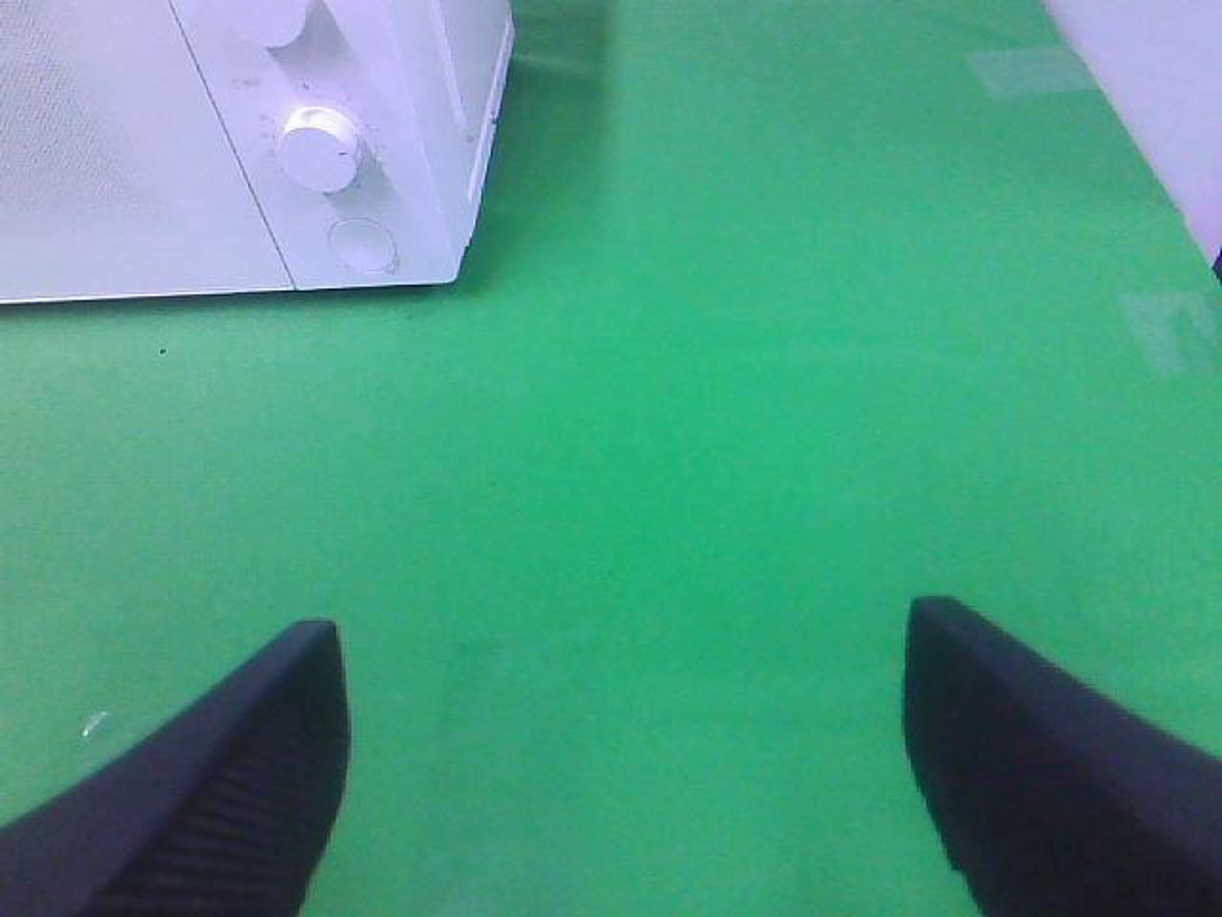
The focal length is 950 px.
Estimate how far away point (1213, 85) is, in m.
0.51
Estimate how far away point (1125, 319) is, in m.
0.49
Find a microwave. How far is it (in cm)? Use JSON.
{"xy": [197, 144], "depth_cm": 45.9}
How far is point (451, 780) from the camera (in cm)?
36.2
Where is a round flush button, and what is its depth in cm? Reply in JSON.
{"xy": [363, 243], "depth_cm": 49.9}
